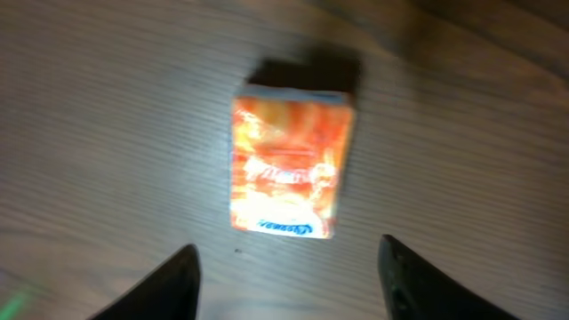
Which one is closer to the lens, pixel (x=295, y=25) or pixel (x=218, y=130), in this image?
Pixel (x=295, y=25)
Let me check the distance from pixel (x=295, y=25) to pixel (x=218, y=130). A rough figure will do.
~7 centimetres
Pixel (x=188, y=192): more than 24 centimetres from the lens or not?
No
Depth estimate for pixel (x=196, y=47), please. A rough figure will do.
~14 centimetres
Find the distance between pixel (x=190, y=92) and pixel (x=196, y=47). A rough figure will do.
~2 centimetres
